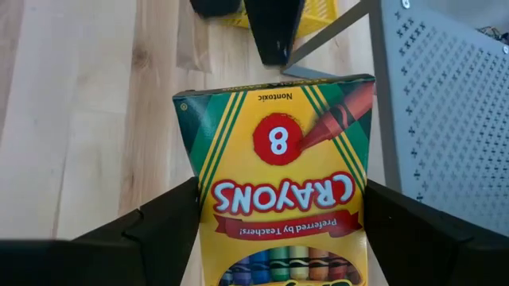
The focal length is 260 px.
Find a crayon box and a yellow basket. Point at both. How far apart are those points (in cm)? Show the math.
Crayon box: at (276, 135), depth ≈ 9.0 cm
Yellow basket: at (316, 19), depth ≈ 30.5 cm
Offset in the image plane ≈ 15.9 cm
Depth offset = 30.5 − 9.0 = 21.5 cm
Distance = √(offset in the image plane² + depth offset²) = √(15.9² + 21.5²) = 26.7 cm
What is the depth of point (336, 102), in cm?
8.8
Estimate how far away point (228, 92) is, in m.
0.09
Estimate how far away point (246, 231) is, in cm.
9.5
